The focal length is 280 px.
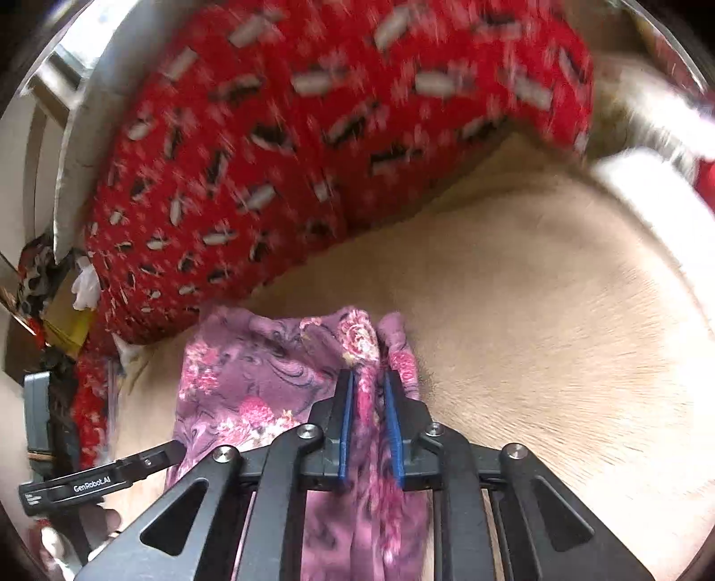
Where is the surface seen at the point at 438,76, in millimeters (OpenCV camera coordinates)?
(59, -176, 152)

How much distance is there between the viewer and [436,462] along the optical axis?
0.221 feet

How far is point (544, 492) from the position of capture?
0.047m

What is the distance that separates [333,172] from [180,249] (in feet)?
0.767

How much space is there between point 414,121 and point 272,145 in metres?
0.125

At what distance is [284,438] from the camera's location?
0.073m

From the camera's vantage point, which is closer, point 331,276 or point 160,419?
point 331,276

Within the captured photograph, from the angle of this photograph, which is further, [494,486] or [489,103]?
[489,103]

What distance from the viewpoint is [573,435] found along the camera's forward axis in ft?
0.247

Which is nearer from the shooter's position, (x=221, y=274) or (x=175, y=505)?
(x=175, y=505)

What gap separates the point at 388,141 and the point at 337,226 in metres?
0.106

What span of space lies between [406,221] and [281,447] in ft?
0.618

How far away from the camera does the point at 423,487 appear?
0.215 feet

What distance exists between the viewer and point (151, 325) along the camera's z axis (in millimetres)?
470

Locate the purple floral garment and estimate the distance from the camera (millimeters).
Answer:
(250, 380), 157 millimeters

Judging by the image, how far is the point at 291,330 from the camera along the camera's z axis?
157 millimetres

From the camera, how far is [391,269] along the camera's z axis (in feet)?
0.618

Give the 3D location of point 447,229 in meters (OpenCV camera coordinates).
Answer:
(0.059, -0.052, 0.178)
